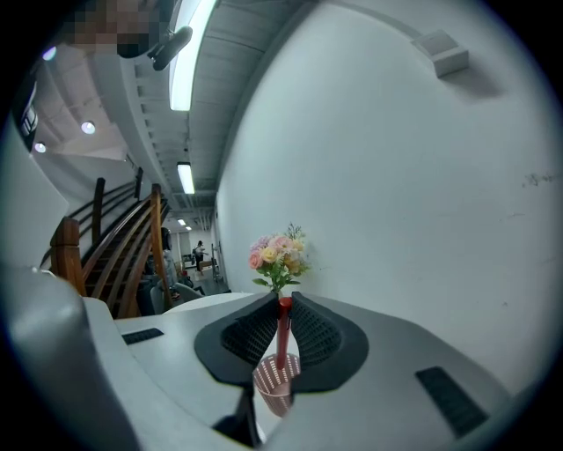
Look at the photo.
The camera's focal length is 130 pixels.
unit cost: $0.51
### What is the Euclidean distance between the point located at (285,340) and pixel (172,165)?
3.217 m

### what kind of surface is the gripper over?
a smooth grey tabletop

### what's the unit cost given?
$0.51

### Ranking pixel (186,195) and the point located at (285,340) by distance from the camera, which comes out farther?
Pixel (186,195)

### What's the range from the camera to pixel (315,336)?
0.070 m

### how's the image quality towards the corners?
the corners fade to black, with a strong fisheye distortion around the edges.

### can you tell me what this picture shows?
a fisheye view past a dark gripper over a grey table, with a bunch of pastel flowers, a pale wall and a wooden staircase railing behind.

